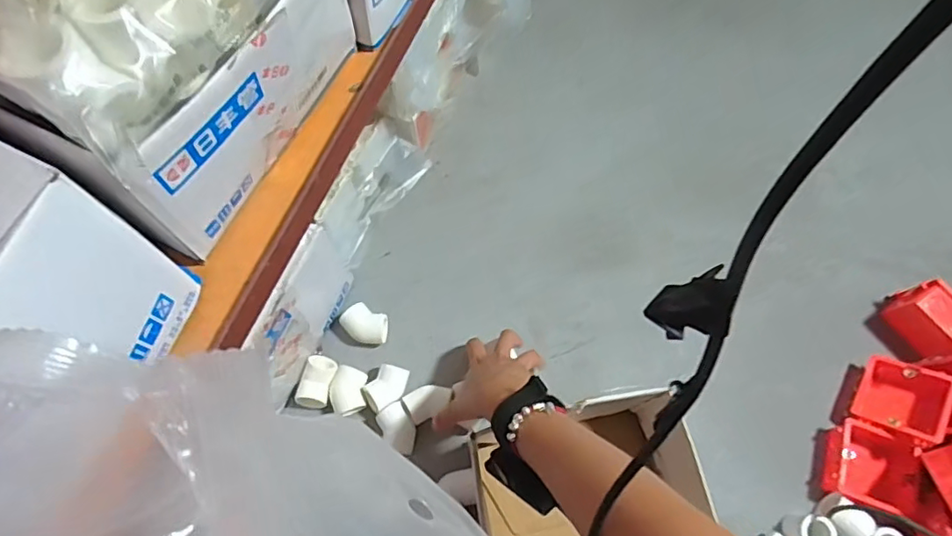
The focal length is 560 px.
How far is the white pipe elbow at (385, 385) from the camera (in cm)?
63.3
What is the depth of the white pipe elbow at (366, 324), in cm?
65.9
